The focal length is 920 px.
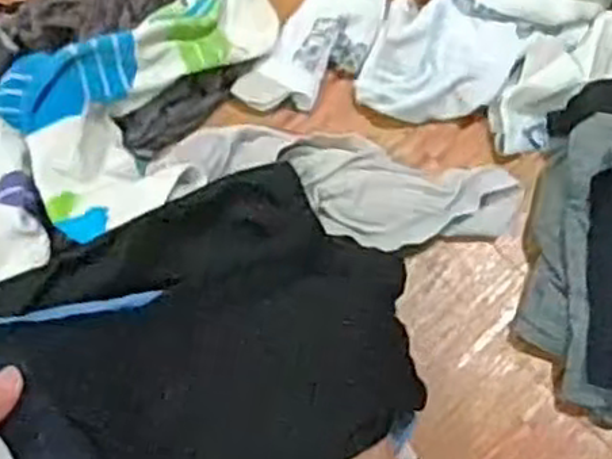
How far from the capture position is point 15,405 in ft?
1.669

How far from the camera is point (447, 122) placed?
73.6cm

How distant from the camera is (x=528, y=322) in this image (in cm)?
67.5

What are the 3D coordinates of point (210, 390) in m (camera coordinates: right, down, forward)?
(-0.057, 0.096, 0.549)

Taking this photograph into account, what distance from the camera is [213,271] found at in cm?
63.7

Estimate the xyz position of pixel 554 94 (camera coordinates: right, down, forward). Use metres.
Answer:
(0.193, -0.105, 0.713)

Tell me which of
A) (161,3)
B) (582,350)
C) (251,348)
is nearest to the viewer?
(251,348)

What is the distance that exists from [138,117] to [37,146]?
0.083 meters

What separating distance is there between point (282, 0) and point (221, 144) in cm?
14.9

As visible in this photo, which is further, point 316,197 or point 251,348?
point 316,197

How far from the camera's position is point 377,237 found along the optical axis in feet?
2.272

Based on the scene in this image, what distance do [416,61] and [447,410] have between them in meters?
0.271

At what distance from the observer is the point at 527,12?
0.742 meters

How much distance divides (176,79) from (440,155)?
0.694 ft

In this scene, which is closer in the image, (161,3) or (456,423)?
(456,423)

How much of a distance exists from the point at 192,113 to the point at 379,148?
14.8cm

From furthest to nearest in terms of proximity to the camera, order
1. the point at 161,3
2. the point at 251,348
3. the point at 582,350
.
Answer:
the point at 161,3 > the point at 582,350 > the point at 251,348

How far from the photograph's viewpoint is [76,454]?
51.2 cm

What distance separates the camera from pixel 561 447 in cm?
65.8

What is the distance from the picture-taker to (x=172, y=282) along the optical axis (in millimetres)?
622

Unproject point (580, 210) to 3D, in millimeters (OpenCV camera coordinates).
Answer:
(199, -14, 657)

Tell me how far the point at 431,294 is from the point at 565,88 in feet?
0.625

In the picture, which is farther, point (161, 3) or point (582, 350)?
point (161, 3)
